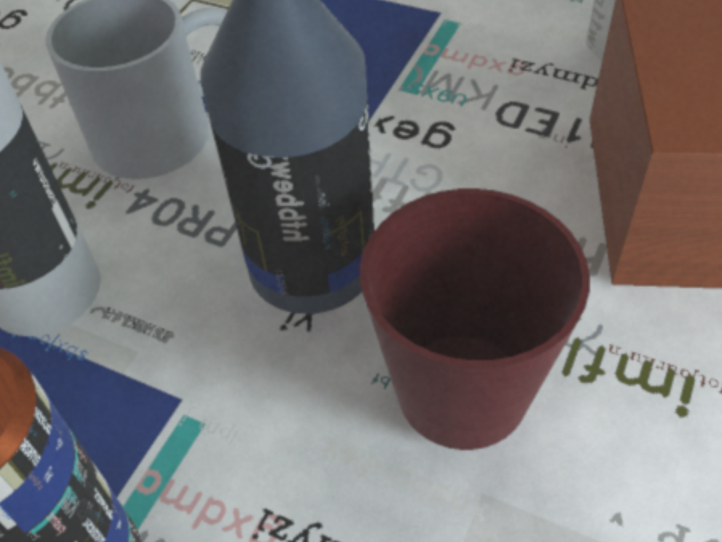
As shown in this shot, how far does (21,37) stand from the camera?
585mm

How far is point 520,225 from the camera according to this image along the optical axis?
346mm

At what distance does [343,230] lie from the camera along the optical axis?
1.252 feet

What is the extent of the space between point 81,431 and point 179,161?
177 mm

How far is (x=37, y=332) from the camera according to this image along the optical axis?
419 millimetres

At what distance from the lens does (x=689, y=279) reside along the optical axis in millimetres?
414

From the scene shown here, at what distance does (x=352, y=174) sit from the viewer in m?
0.361

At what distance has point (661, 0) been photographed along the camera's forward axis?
41.8 centimetres

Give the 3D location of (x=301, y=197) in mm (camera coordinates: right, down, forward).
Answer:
(-26, -32, 354)

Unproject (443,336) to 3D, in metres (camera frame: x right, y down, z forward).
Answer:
(0.040, 0.032, 0.403)

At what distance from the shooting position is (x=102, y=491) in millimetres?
301

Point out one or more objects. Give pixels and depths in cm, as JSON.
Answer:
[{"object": "bottle", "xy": [290, 126], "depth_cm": 32.2}, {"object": "mug", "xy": [137, 97], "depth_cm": 44.4}, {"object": "cup", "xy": [471, 307], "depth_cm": 38.9}, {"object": "can", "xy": [0, 484], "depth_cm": 23.8}]
